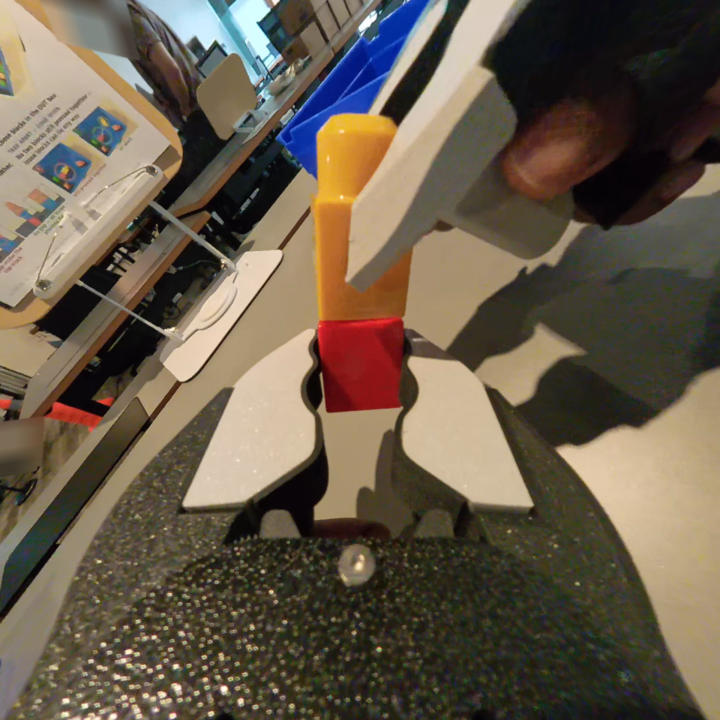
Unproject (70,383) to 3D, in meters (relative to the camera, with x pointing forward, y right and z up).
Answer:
(1.266, -1.212, -0.097)

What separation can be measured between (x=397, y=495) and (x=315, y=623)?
132mm

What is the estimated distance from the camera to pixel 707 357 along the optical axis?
5.00 inches

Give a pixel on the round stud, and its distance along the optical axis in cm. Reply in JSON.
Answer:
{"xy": [351, 158], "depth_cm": 8.4}

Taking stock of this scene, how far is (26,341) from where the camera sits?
491.2 centimetres

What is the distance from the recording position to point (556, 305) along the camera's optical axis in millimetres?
175

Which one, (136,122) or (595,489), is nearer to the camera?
(595,489)

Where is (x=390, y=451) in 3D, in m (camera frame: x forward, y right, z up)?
(0.183, 0.019, -0.056)

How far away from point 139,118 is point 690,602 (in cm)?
62.2

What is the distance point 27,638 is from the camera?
0.28m

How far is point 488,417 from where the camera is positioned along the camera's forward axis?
0.278 ft

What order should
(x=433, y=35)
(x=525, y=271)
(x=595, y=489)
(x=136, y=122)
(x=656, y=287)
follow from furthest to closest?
(x=136, y=122)
(x=525, y=271)
(x=656, y=287)
(x=595, y=489)
(x=433, y=35)

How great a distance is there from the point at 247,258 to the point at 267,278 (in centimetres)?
11.6

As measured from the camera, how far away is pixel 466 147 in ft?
0.22

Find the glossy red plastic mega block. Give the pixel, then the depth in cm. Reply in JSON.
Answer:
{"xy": [360, 366], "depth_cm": 11.4}

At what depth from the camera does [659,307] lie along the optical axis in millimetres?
146

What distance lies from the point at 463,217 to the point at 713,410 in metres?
0.13

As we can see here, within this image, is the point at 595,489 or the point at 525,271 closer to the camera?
the point at 595,489

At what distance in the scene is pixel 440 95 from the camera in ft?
0.22
